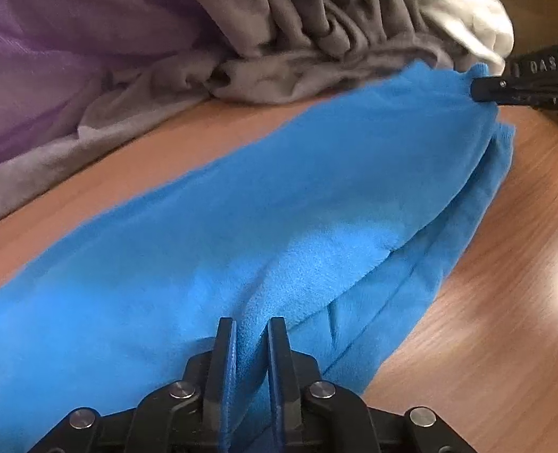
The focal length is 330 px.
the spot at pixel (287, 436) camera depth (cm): 6
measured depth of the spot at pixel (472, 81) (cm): 21
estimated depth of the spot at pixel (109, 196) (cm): 23
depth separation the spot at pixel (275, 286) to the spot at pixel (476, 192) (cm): 5
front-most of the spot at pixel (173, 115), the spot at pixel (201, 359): spot at pixel (201, 359)
